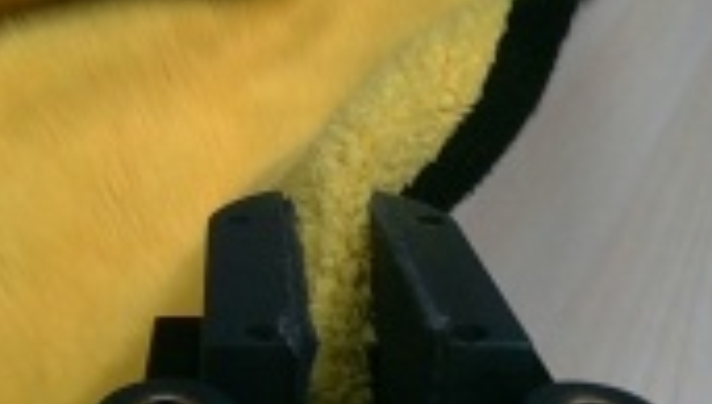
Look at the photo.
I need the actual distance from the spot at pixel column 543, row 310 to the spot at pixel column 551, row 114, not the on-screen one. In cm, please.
~6.7 centimeters
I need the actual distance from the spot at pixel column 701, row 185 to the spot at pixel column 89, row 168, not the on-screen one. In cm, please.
~16.4 centimeters
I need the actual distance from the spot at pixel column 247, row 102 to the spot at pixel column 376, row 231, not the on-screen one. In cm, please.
~11.6 centimeters
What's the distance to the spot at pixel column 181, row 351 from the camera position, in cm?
It's 8.7 centimeters away.
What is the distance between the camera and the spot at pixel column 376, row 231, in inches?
About 4.1 inches.
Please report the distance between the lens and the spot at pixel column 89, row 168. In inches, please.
The depth is 7.3 inches.
